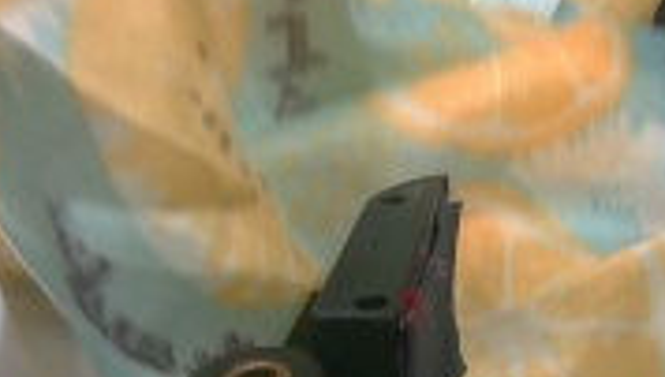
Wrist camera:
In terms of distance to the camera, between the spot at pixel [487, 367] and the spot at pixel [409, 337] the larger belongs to the spot at pixel [487, 367].
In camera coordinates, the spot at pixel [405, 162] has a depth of 0.098 m.
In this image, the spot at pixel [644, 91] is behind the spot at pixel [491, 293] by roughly 0.021 m.
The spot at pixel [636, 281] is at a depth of 0.098 m.
